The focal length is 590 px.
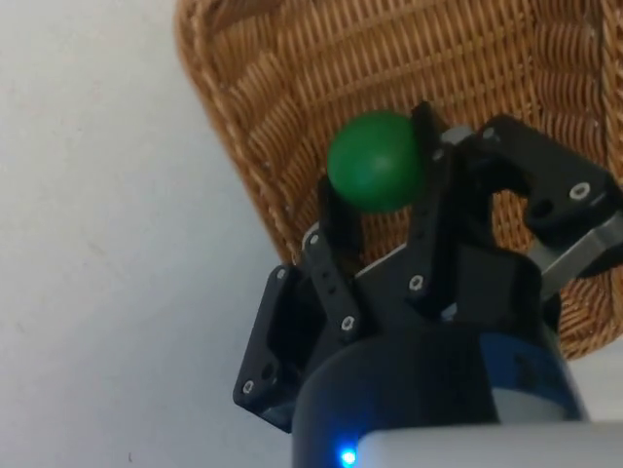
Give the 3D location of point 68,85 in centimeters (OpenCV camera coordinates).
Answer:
(-13.4, -8.7, 32.7)

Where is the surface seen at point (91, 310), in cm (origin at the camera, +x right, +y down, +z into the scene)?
(-15.9, 4.7, 42.9)

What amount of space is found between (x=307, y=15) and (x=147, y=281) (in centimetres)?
21.5

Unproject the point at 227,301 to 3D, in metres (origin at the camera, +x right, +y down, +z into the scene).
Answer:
(-0.063, 0.042, 0.431)

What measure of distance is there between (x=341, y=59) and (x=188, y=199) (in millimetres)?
132

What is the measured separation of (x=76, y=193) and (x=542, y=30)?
280 millimetres

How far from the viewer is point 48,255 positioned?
39.7 centimetres

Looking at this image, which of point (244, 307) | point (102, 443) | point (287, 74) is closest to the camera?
point (287, 74)

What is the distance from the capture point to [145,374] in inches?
18.64

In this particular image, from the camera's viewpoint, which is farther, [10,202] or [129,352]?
[129,352]

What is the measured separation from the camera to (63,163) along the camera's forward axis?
35.6 centimetres

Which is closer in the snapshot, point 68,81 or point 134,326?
point 68,81

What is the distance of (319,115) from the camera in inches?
12.95

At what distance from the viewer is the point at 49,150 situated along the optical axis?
35.0cm

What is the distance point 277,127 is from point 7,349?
288 millimetres

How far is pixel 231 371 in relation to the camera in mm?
477

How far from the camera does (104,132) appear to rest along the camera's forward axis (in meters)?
0.345

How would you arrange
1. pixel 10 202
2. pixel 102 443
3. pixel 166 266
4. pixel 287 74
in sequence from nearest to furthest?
pixel 287 74 < pixel 10 202 < pixel 166 266 < pixel 102 443

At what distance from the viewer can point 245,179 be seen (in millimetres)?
299

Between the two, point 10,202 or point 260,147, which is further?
point 10,202

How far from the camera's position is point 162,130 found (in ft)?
1.134

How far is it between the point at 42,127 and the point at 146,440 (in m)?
0.303

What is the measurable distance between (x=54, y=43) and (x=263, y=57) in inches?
4.36
